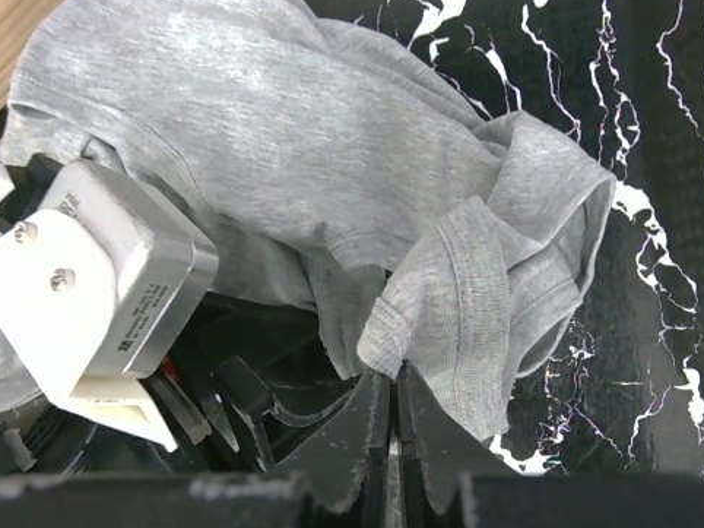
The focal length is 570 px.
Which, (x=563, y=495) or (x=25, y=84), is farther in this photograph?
(x=25, y=84)

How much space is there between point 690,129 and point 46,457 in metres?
0.31

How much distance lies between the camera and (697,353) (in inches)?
10.81

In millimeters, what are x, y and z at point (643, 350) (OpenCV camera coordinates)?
(149, 44, 279)

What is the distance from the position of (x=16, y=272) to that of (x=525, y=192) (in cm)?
18.0

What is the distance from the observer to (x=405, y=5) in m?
0.30

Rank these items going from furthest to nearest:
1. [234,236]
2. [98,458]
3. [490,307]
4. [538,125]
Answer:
1. [234,236]
2. [538,125]
3. [98,458]
4. [490,307]

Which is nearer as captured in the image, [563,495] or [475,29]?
[563,495]

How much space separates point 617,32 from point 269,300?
0.22 meters

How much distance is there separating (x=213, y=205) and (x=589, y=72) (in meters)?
0.19

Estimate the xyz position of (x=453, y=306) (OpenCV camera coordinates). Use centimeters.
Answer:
(2.8, 1.2, 15.7)

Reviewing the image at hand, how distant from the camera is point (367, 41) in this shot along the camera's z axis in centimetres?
28.2

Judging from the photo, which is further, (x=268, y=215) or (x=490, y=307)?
(x=268, y=215)

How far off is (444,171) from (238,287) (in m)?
0.11

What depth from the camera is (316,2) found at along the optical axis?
0.996 ft

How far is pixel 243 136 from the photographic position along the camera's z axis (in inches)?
10.23

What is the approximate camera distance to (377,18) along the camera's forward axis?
298 mm

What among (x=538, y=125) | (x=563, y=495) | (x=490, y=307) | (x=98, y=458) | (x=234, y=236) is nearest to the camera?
(x=563, y=495)

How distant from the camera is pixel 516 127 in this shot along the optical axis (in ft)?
0.83

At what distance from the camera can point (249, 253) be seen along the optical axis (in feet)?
0.92

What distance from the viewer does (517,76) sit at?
28.7 centimetres

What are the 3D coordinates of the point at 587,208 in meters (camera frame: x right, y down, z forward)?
(0.100, -0.024, 0.237)

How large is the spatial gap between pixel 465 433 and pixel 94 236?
101mm
